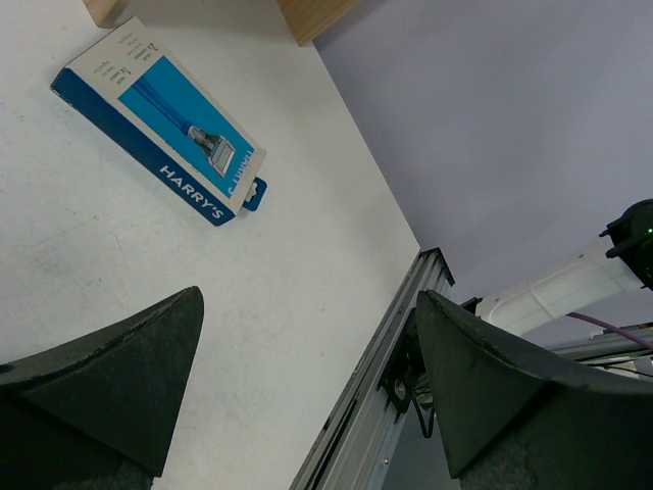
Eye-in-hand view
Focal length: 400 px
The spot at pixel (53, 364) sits 7.8 centimeters from the camera.
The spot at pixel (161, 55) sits 39.7 centimeters from the camera.
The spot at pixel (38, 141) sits 31.2 centimeters from the camera.
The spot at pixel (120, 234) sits 34.2 centimeters from the camera.
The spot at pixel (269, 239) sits 48.8 centimeters from the camera.
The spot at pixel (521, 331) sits 54.8 centimeters from the camera.
